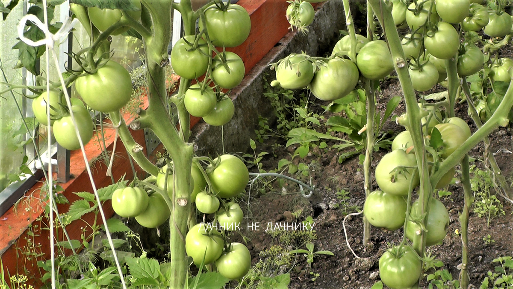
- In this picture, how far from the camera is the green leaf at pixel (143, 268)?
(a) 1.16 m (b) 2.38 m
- (a) 1.16 m
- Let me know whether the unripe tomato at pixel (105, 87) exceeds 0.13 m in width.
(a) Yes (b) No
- (b) No
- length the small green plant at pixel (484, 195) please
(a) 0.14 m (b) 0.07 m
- (a) 0.14 m
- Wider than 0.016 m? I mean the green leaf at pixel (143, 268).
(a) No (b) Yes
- (b) Yes
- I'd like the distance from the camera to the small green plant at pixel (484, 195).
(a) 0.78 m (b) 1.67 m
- (b) 1.67 m
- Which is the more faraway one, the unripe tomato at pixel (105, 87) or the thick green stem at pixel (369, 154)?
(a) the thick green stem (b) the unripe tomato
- (a) the thick green stem
